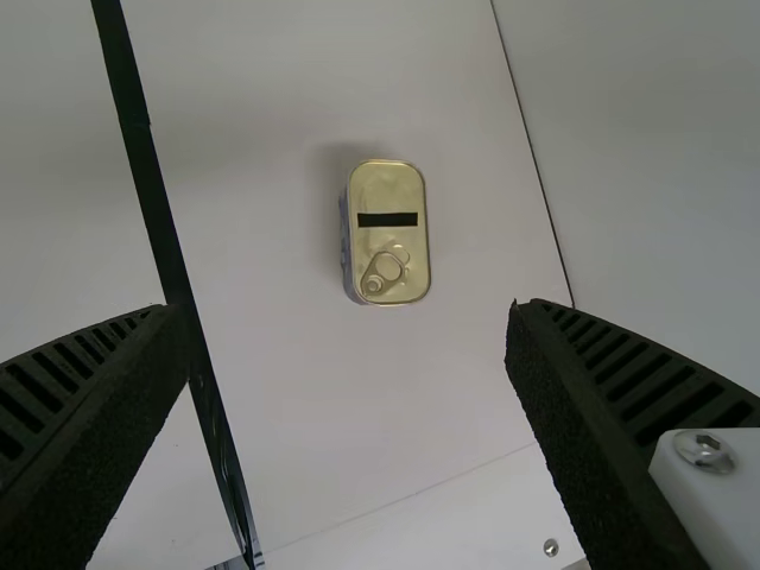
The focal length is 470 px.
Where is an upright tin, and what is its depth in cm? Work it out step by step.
Location: (390, 215)
Edges: (381, 161), (387, 305)
Apparent span = √((387 - 381)² + (305 - 161)²) = 144 px
Actual span ≈ 9.9 cm
Distance = focal length · actual span / apparent span = 470 · 9.9 / 144 = 32.3 cm
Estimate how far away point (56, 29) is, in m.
0.315
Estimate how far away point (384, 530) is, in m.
0.347
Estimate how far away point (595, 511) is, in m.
0.070
